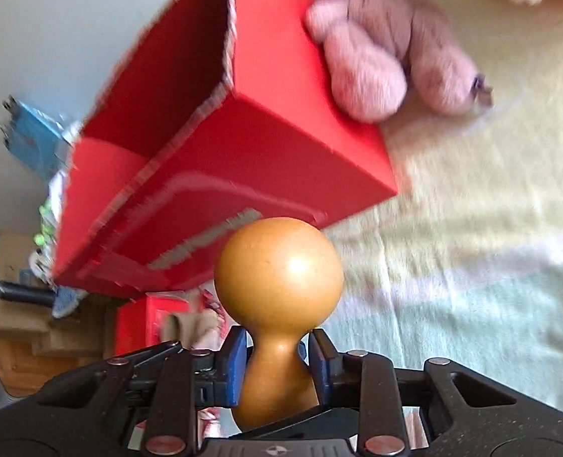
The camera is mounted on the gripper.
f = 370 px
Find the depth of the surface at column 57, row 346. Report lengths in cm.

approx. 106.6 centimetres

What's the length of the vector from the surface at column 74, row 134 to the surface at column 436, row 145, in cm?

approx. 82.3 centimetres

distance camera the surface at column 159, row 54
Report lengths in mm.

approx. 303 millimetres

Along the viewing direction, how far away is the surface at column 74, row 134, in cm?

approx. 76.4 centimetres

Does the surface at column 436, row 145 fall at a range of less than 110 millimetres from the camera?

no

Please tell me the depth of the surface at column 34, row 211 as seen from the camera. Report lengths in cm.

approx. 125.2 centimetres

